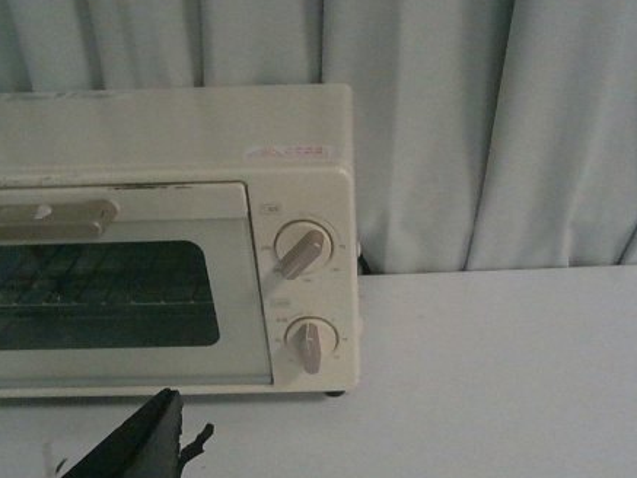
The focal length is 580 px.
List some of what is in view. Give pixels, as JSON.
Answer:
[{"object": "oven", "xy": [114, 142]}]

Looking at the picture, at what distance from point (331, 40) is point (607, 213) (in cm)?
32.6

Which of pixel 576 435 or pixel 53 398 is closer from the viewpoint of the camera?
pixel 576 435

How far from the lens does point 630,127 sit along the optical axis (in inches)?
20.70

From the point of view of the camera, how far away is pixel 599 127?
1.691ft

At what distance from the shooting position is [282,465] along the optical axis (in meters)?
0.408

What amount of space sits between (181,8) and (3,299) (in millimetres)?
272

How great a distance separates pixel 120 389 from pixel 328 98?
0.280 metres

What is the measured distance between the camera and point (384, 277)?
61.8 centimetres

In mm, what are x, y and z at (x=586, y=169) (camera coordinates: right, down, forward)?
(253, -65, 538)

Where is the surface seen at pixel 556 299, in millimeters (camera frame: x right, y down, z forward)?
(239, 61, 569)

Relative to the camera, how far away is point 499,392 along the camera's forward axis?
0.462 metres

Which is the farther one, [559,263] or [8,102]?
[559,263]

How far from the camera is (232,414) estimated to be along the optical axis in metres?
0.455

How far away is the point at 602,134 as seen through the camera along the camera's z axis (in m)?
0.522

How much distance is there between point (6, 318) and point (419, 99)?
37.2cm

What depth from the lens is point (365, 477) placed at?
396 mm

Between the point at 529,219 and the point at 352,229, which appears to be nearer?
the point at 352,229
